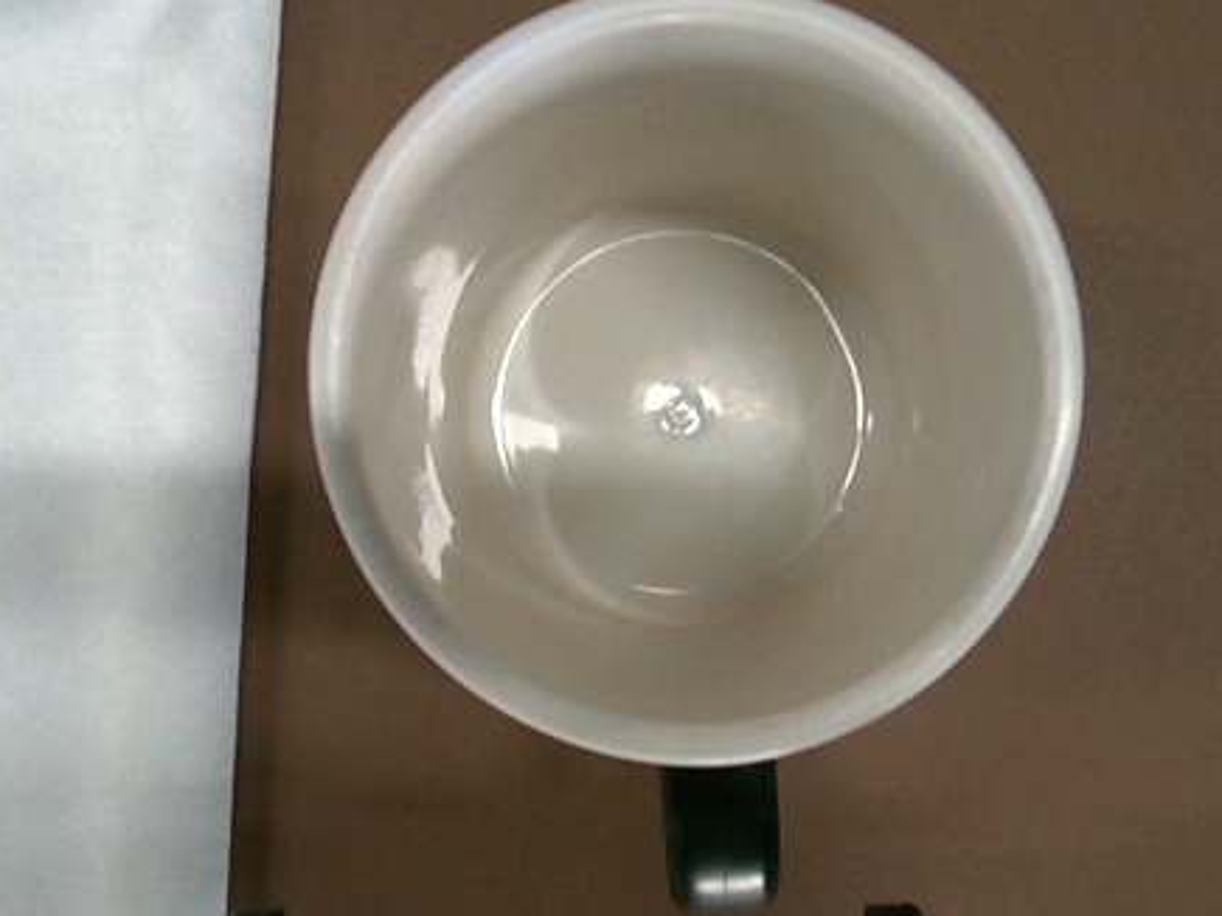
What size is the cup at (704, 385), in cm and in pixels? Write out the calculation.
True size ≈ 10.5 cm
Opposite edges: (436, 661), (980, 104)
Size in pixels = √((980 - 436)² + (661 - 104)²) = 779 px
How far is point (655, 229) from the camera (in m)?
0.19
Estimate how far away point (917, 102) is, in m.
0.14
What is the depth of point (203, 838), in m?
0.21
